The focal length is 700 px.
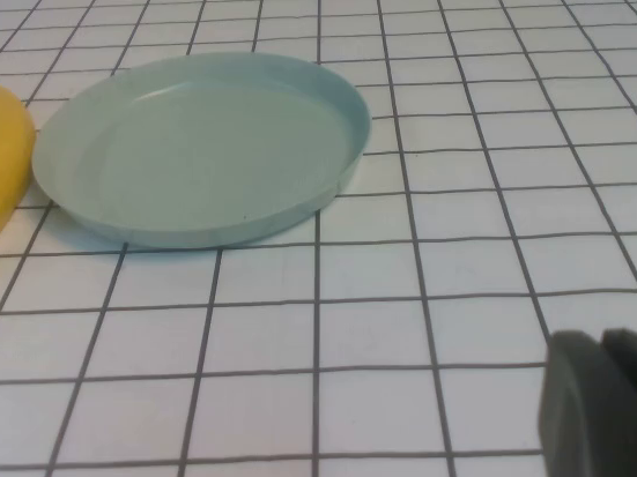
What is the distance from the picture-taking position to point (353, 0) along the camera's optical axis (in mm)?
624

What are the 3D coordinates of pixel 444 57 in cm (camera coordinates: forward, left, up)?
(52.5, -9.4, 13.5)

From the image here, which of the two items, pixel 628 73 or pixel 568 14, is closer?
pixel 628 73

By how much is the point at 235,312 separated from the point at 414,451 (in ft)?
0.358

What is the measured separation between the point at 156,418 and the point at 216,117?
0.786 feet

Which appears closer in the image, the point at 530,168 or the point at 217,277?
the point at 217,277

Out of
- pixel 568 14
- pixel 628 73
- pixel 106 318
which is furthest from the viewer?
pixel 568 14

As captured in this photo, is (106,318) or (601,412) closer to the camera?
(601,412)

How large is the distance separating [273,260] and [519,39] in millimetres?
303

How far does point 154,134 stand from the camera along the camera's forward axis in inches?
17.87

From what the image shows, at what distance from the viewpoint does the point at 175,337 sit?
1.045 ft

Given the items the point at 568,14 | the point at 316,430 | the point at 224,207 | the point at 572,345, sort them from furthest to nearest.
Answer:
the point at 568,14, the point at 224,207, the point at 316,430, the point at 572,345

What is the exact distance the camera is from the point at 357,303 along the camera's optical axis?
32.8 cm

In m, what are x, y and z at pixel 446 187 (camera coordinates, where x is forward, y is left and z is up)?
(0.396, -0.073, 0.029)

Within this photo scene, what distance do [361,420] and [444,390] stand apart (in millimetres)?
37

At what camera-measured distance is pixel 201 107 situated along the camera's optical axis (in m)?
0.477

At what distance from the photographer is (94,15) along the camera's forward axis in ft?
2.045

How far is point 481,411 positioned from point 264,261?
0.134 m

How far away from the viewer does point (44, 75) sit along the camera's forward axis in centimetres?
53.5

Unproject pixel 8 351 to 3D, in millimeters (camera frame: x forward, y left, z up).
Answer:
(318, 138, -51)

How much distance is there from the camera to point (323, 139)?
1.438 feet

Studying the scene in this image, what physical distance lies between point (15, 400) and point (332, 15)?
419 mm

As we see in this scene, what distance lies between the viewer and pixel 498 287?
13.04 inches
